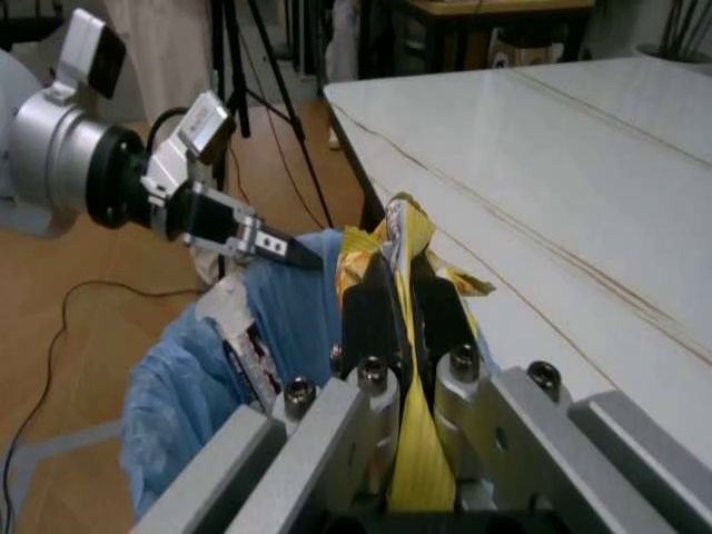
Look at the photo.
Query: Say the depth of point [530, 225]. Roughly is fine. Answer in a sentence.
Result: Point [530, 225] appears at a camera distance of 0.38 m.
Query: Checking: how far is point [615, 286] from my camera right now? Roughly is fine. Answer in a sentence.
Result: The z-distance from the camera to point [615, 286] is 0.32 m.
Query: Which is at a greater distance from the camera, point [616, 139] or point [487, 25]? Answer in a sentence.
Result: Given point [616, 139] and point [487, 25], the farther one from the lens is point [487, 25].
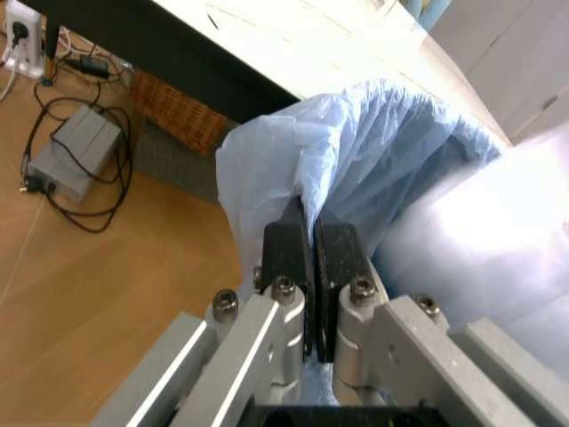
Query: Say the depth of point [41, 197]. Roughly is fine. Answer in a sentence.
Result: Point [41, 197] appears at a camera distance of 0.79 m.
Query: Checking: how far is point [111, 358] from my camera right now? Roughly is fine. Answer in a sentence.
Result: The z-distance from the camera to point [111, 358] is 0.72 m.
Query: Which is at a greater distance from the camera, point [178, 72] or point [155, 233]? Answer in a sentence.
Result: Given point [178, 72] and point [155, 233], the farther one from the lens is point [155, 233].
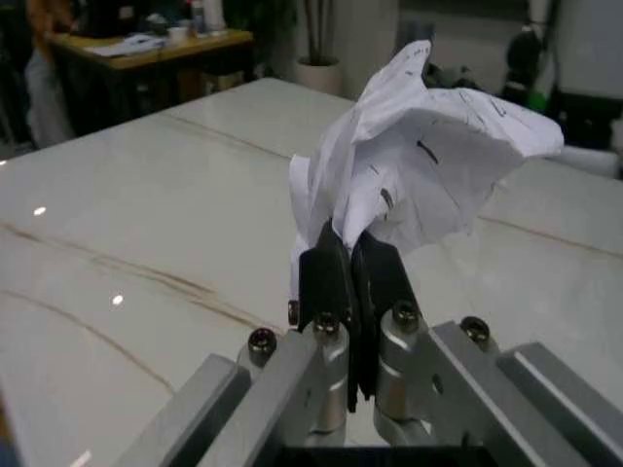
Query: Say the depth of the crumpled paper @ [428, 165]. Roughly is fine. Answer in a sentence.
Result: The crumpled paper @ [428, 165] appears at a camera distance of 0.13 m.
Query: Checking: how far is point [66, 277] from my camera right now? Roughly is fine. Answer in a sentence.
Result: The z-distance from the camera to point [66, 277] is 0.39 m.
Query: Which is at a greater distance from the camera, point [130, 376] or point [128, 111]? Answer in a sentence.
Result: Given point [130, 376] and point [128, 111], the farther one from the lens is point [128, 111].
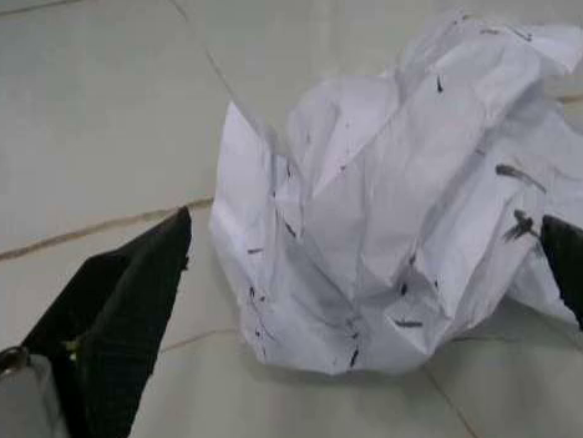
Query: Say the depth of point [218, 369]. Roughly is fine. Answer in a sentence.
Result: Point [218, 369] appears at a camera distance of 0.15 m.
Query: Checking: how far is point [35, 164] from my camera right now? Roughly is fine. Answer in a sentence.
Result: The z-distance from the camera to point [35, 164] is 0.26 m.
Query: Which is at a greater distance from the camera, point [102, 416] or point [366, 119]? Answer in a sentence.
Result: Given point [102, 416] and point [366, 119], the farther one from the lens is point [366, 119].
